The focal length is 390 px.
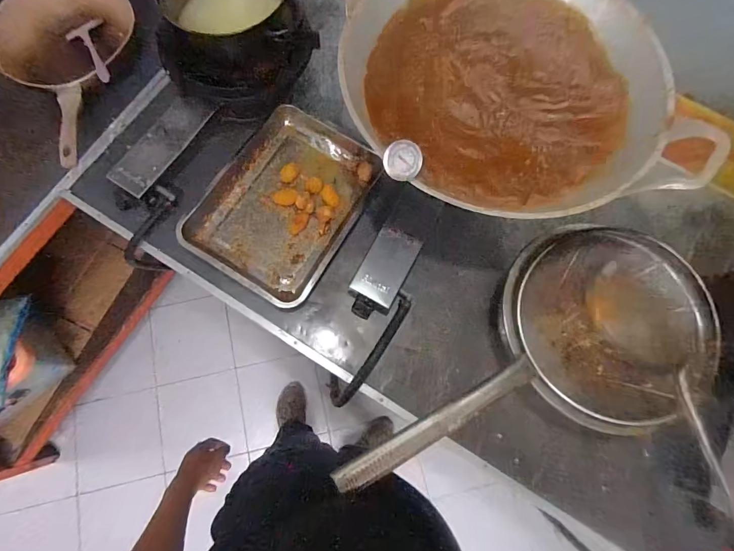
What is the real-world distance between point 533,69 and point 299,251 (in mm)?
525

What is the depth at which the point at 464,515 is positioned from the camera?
1.52 metres

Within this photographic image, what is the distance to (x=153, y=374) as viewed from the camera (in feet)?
4.58

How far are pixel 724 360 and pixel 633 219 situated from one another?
322 millimetres

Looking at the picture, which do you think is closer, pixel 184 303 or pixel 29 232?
pixel 29 232

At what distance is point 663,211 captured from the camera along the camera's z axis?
891mm

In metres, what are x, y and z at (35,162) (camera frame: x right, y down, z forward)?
(-0.968, -0.329, 1.044)

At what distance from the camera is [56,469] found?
50.62 inches

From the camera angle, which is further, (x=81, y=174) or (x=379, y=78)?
(x=81, y=174)

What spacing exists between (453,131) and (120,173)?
0.60 metres

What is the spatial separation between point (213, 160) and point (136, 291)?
793 millimetres

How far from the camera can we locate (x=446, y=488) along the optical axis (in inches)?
60.42

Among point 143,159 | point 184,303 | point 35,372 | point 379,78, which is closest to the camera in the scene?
point 379,78

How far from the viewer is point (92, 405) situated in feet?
4.30

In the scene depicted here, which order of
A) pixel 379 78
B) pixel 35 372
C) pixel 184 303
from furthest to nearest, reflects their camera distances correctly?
pixel 184 303 > pixel 35 372 > pixel 379 78

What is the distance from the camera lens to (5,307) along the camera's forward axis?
91.7cm

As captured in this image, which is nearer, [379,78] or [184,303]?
[379,78]

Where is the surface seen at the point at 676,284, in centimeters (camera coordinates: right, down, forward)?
(52.1, 1.3, 70.3)

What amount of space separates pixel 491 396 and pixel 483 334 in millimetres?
205

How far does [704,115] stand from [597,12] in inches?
15.41

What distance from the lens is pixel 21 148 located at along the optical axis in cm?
101.0

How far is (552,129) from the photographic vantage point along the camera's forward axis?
634 millimetres

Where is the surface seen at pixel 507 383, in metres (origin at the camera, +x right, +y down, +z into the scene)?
(0.208, 0.161, 0.612)
